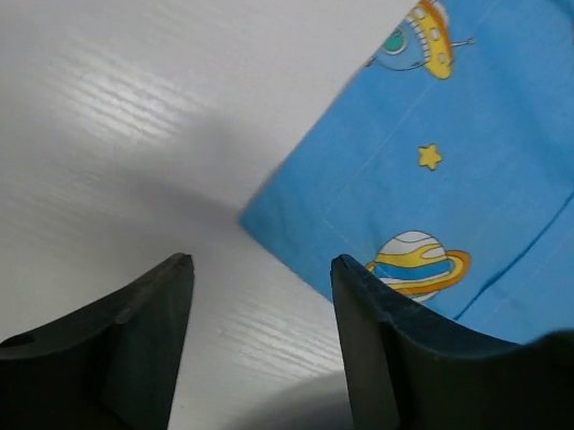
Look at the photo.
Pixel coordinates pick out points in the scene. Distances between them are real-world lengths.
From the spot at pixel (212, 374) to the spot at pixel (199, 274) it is 47 millimeters.
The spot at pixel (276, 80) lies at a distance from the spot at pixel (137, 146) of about 64 millimeters.
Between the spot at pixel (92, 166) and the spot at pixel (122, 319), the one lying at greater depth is the spot at pixel (92, 166).
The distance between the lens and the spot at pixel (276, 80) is 179 millimeters.
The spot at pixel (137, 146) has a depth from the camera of 170 millimeters.
